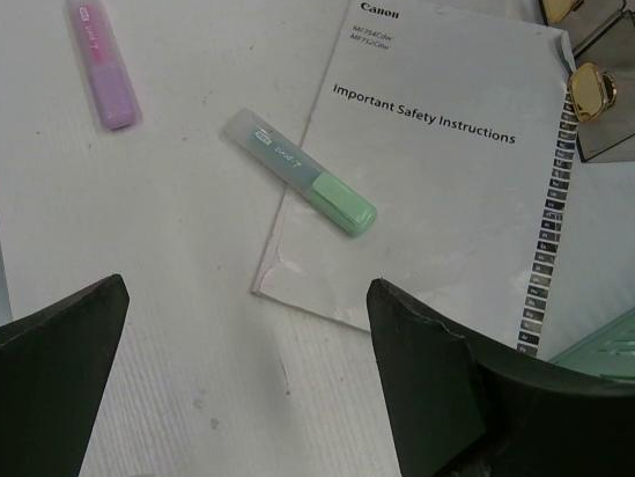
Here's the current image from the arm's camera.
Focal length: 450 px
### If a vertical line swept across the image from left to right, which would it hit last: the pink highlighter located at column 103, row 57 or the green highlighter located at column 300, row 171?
the green highlighter

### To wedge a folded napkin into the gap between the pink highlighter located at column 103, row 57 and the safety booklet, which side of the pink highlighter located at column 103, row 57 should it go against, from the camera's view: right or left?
right

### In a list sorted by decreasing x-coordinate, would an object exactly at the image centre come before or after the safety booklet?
after

